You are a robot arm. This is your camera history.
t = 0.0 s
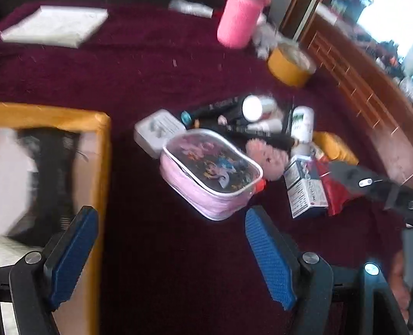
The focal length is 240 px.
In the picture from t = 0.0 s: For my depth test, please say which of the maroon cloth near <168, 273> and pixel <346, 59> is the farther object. pixel <346, 59>
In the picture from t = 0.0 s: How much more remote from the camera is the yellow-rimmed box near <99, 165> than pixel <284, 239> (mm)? 100 millimetres
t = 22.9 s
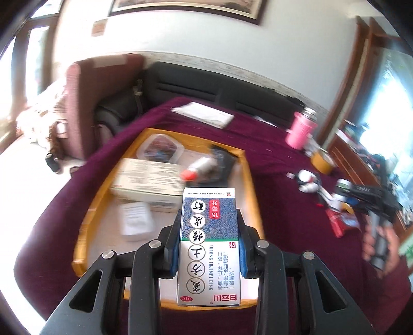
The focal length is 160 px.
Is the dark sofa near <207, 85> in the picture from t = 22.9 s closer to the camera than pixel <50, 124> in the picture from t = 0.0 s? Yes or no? no
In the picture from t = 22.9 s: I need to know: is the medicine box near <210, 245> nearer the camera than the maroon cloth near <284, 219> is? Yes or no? yes
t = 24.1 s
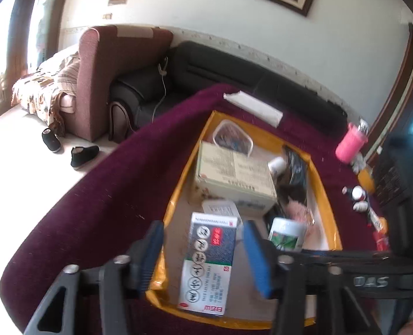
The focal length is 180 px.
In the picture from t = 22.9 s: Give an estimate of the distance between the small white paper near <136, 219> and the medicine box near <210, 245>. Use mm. 132 millimetres
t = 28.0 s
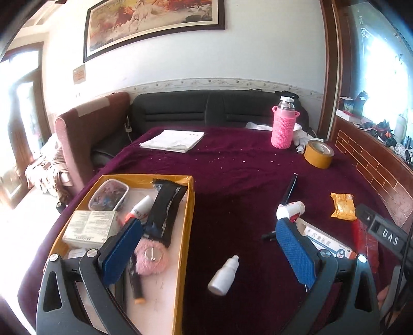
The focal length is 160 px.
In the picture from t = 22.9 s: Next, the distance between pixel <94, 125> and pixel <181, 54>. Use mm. 1126 millimetres
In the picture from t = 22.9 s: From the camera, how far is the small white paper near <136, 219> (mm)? 182 millimetres
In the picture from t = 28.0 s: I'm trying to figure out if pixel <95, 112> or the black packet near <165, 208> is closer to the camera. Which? the black packet near <165, 208>
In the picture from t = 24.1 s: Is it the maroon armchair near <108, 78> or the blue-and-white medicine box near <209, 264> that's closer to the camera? the blue-and-white medicine box
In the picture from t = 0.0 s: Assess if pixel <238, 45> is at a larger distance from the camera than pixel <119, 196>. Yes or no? yes
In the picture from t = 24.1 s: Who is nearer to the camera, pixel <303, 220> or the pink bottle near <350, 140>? pixel <303, 220>
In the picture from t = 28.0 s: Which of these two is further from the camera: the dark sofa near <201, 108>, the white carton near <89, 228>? the dark sofa
